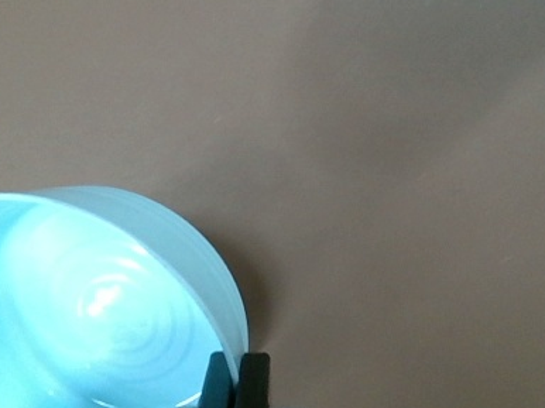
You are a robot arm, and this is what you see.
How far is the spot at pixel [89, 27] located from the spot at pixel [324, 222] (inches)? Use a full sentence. The estimated distance from the spot at pixel [324, 222] to the spot at pixel [89, 27] is 8.0 inches.
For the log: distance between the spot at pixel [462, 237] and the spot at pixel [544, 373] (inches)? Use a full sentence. The distance of the spot at pixel [462, 237] from the spot at pixel [544, 373] is about 4.5 inches.
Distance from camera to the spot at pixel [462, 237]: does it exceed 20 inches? No
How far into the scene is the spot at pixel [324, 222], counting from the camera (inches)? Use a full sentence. Looking through the camera, the spot at pixel [324, 222] is about 14.7 inches away.
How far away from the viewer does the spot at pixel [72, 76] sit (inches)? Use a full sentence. The spot at pixel [72, 76] has a depth from the camera of 14.6 inches.
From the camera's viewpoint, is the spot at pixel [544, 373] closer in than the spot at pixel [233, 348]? No
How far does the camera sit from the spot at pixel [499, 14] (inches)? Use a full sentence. The spot at pixel [499, 14] appears at a camera distance of 12.5 inches.
